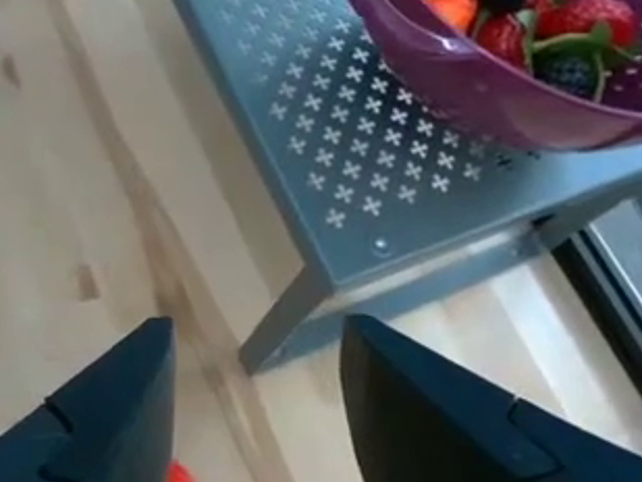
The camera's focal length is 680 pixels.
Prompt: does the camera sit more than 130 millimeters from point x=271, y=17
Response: yes

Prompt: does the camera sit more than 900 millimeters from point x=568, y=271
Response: no

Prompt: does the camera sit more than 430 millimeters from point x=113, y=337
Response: no

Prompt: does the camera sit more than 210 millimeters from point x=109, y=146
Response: yes

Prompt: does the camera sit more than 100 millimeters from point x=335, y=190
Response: yes

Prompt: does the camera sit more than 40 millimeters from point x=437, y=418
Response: yes

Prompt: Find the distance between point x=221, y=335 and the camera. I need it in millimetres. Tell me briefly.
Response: It's about 355 millimeters away.

